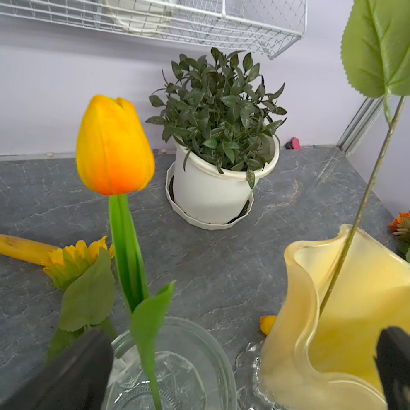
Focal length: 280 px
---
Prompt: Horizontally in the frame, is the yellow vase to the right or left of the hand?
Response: right

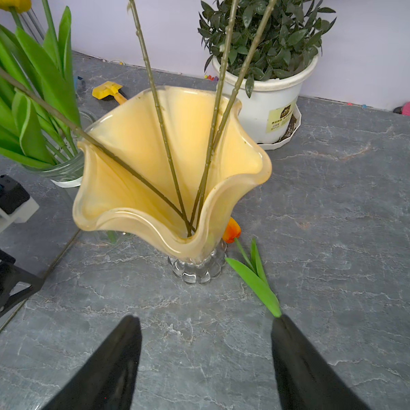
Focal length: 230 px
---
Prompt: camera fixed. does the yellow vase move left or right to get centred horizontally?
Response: right

